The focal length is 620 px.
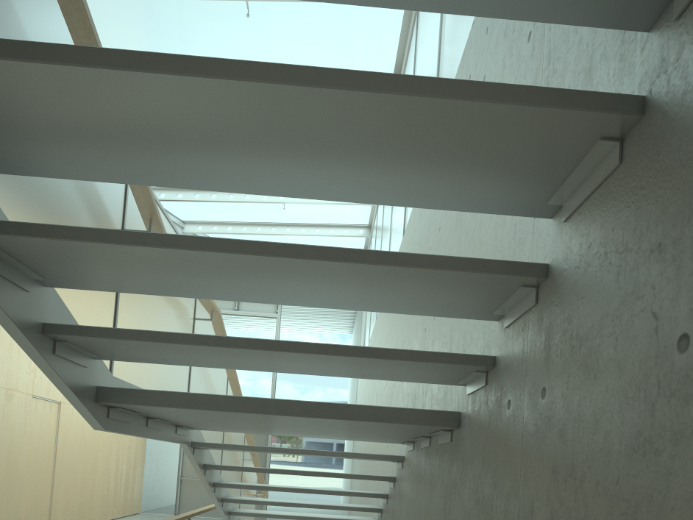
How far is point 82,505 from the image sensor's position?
10002mm

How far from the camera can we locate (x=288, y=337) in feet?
47.9

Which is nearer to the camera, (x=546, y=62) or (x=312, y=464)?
(x=546, y=62)

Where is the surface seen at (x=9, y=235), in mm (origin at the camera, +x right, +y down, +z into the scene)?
(-858, -55, 1680)

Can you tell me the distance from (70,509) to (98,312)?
8572mm

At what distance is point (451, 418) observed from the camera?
254 centimetres

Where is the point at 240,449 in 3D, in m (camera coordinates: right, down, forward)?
(-0.75, 1.30, 4.23)

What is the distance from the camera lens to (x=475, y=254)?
8.70 feet

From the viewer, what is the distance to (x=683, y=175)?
1.08 meters

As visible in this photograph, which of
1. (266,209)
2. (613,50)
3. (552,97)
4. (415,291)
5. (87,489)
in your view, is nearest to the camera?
(552,97)

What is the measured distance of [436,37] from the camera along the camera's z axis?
205 inches

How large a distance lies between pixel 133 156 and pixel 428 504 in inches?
89.6

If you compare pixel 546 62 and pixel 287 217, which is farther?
pixel 287 217

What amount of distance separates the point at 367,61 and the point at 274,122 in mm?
7284

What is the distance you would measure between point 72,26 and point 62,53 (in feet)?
3.61

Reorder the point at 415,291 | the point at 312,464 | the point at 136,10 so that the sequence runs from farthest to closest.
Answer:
the point at 312,464, the point at 136,10, the point at 415,291

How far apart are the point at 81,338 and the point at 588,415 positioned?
1632 millimetres

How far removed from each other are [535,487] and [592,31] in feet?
3.56

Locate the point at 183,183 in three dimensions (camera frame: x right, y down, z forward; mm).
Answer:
(-411, -182, 1698)

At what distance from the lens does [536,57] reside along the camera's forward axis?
6.95ft

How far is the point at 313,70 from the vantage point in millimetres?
1283

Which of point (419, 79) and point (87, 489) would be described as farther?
point (87, 489)

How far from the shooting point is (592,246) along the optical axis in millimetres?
1418
